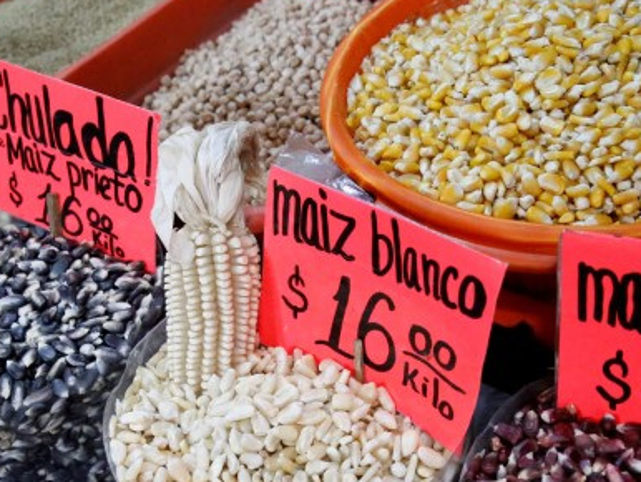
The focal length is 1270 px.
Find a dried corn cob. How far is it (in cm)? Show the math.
Location: (211, 253)
Edge pixels: (198, 386), (215, 127)
Size in pixels = √((215 − 198)² + (386 − 127)²) = 260 px
Real size ≈ 17.3 cm
Depth = focal length × real size ÷ size in pixels = 1270 × 17.3 ÷ 260 = 84.5 cm
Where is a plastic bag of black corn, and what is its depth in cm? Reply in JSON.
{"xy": [45, 447], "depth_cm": 90.4}
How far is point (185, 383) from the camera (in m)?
0.858
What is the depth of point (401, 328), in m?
0.803
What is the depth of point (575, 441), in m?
0.773
